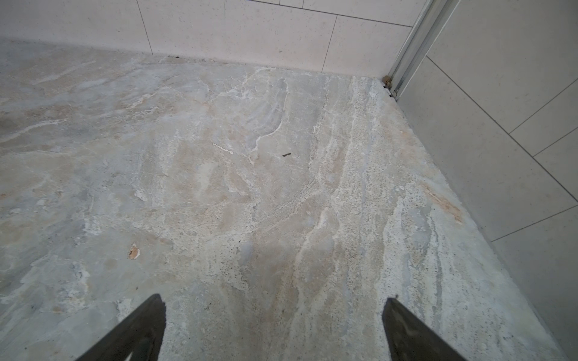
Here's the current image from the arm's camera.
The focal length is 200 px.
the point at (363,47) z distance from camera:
371 millimetres
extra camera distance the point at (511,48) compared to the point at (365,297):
85 millimetres
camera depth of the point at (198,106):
267 millimetres
